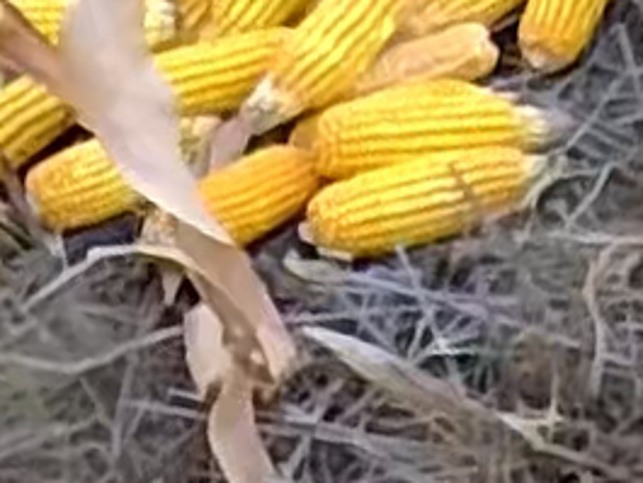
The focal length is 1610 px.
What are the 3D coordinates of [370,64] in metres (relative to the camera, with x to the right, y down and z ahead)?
(0.032, -0.116, 1.077)

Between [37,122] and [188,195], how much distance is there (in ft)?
1.044

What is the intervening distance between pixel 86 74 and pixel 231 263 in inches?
4.50

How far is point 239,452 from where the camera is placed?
79.9cm

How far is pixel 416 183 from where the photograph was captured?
3.243 ft

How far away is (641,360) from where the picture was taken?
35.61 inches

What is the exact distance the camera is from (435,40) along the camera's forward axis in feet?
3.628

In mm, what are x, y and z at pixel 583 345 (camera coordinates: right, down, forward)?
(136, 55, 846)

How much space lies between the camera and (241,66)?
3.487 feet

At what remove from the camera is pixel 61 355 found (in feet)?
3.150

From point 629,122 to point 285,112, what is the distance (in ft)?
0.722

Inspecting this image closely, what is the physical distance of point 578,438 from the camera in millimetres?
850

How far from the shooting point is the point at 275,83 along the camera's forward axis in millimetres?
1050

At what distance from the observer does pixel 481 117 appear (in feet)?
3.403

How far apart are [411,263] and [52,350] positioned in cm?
22.1

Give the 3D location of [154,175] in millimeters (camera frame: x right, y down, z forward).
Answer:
(-80, -31, 775)
